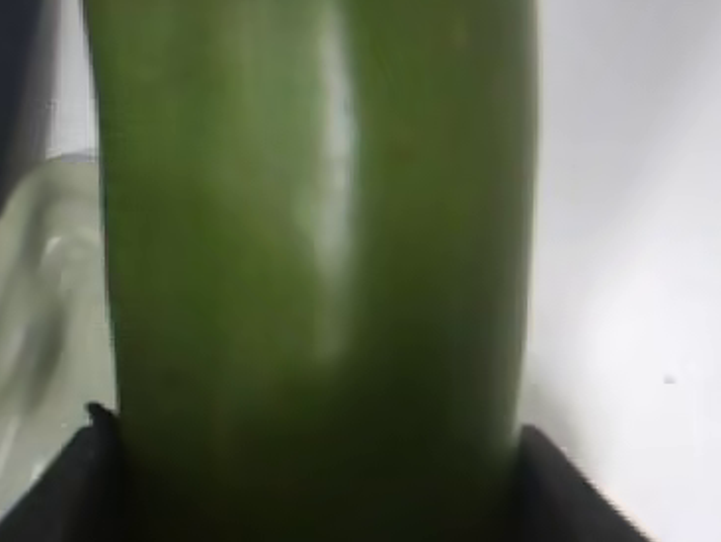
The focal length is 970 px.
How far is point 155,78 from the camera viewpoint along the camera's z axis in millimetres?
87

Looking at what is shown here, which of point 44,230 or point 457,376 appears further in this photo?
point 44,230

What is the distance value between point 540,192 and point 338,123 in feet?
0.731

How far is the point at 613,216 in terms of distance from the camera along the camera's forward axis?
295mm

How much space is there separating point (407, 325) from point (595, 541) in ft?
0.085

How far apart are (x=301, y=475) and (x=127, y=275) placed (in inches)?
1.02

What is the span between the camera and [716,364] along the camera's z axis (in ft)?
0.957

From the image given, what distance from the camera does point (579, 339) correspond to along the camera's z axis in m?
0.299

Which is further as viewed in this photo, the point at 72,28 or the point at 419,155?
the point at 72,28

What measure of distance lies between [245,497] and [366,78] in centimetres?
4.2

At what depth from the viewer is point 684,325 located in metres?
0.293

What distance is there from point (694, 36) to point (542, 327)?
9.5 cm

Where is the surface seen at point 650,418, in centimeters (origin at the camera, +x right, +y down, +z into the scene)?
(8.7, 4.4, 29.7)

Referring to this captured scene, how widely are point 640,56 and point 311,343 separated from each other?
9.06 inches

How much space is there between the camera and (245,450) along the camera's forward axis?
0.304ft

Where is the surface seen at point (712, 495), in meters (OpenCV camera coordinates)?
(0.105, 0.067, 0.295)

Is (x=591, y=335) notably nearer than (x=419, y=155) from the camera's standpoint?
No

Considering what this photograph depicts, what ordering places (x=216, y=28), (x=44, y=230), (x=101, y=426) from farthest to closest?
(x=44, y=230) → (x=101, y=426) → (x=216, y=28)

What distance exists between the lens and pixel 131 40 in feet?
0.288

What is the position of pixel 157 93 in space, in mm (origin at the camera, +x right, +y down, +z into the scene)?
(-18, -16, 87)

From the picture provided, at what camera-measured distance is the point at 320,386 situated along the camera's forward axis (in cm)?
9.0

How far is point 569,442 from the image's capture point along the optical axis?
0.992ft

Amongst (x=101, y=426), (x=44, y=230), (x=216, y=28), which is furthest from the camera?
(x=44, y=230)
